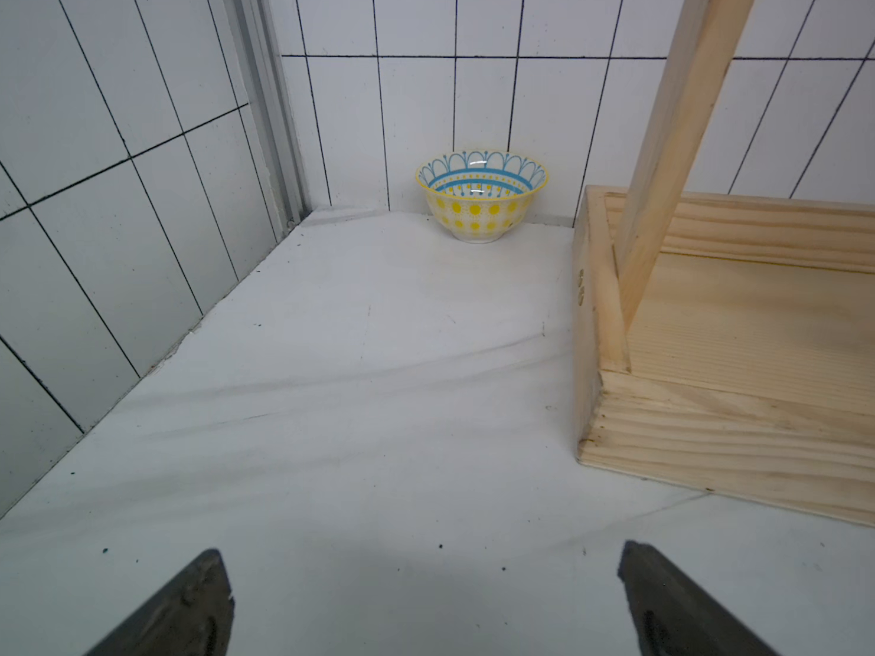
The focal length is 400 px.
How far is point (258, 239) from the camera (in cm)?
44.7
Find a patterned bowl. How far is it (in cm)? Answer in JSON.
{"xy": [482, 186], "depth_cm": 39.2}
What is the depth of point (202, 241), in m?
0.38
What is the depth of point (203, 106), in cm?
36.3
